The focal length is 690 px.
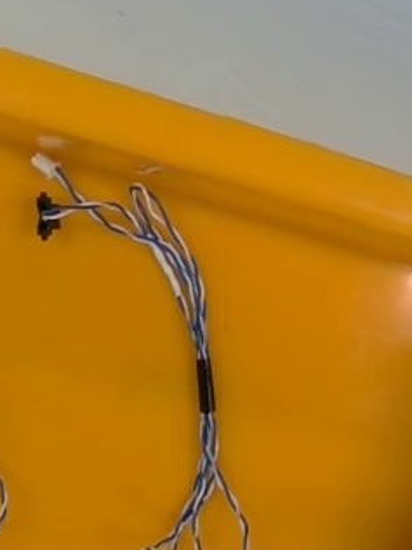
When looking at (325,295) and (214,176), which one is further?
(325,295)

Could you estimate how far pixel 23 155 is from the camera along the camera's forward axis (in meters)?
0.23

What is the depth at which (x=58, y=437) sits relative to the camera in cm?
24.1

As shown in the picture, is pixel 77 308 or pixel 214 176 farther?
pixel 77 308

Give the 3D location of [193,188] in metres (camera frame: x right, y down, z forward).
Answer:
(-0.004, -0.028, 0.230)

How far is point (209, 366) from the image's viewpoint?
0.24 m

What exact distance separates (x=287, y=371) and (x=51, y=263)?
0.09 meters

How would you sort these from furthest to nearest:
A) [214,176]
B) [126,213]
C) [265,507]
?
1. [265,507]
2. [126,213]
3. [214,176]

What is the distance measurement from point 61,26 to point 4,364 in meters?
0.12

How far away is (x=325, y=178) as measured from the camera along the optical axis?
176 millimetres

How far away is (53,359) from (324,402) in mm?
100

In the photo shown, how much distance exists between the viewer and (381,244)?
0.24m

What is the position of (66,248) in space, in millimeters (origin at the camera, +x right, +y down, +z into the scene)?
(-48, -9, 236)

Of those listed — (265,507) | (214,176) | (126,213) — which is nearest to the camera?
(214,176)

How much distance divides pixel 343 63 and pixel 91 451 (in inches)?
6.39

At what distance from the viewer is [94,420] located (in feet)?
0.80

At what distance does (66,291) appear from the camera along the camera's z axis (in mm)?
237

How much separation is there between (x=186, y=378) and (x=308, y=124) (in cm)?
9.8

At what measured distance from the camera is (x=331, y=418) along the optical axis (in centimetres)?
25.3

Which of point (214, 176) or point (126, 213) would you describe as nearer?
point (214, 176)

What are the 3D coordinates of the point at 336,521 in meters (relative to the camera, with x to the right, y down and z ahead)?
(0.050, 0.094, 0.258)

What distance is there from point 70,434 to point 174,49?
13.8cm

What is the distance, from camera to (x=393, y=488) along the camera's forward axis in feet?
0.85
